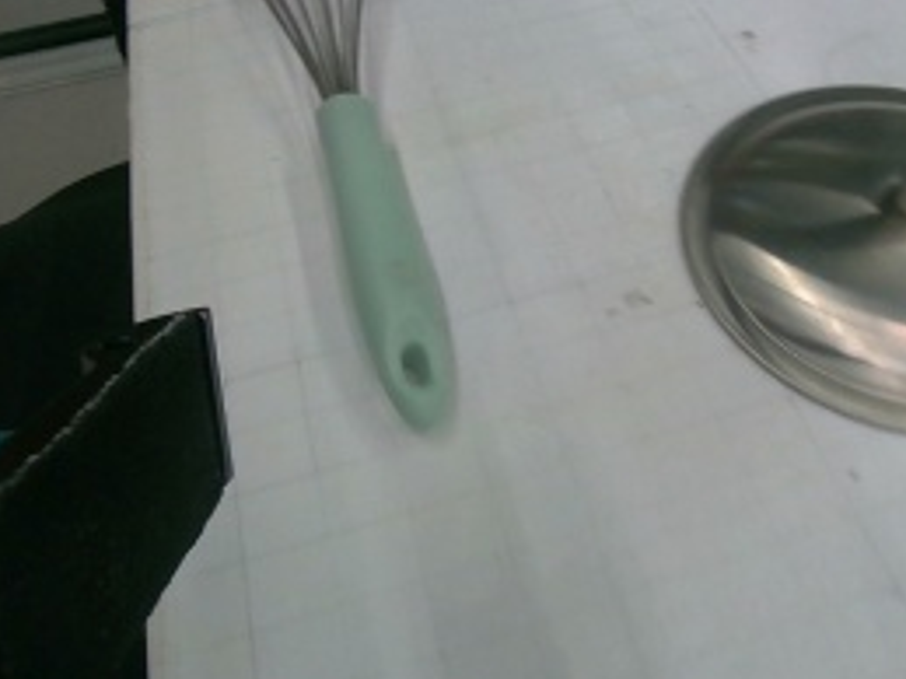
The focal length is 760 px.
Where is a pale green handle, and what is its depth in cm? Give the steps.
Location: (386, 260)
Endpoints: (348, 272), (425, 249)
Size in pixels = sqrt((425 - 348)**2 + (272 - 249)**2) = 80 px
Actual size ~ 2.6 cm
Depth = focal length * actual size / size in pixels = 760 * 2.6 / 80 = 24.7 cm
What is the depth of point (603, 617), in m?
0.199
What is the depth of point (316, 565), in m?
0.210
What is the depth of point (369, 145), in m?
0.264
